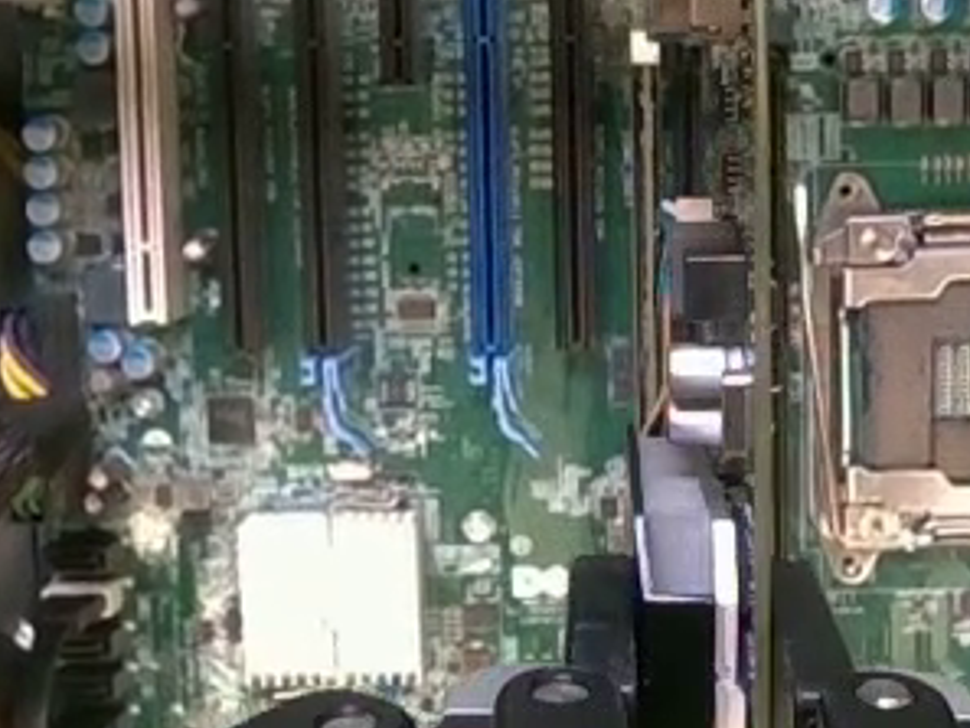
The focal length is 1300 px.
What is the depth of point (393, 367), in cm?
31.9
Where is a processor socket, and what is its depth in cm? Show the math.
Location: (961, 337)
Opposite edges: (961, 215), (966, 545)
Size in pixels = sqrt((966 - 961)^2 + (545 - 215)^2) = 330 px
Real size ≈ 8.2 cm
Distance from the camera = focal length * real size / size in pixels = 1300 * 8.2 / 330 = 32.3 cm
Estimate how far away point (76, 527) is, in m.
0.32
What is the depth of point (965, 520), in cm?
31.8
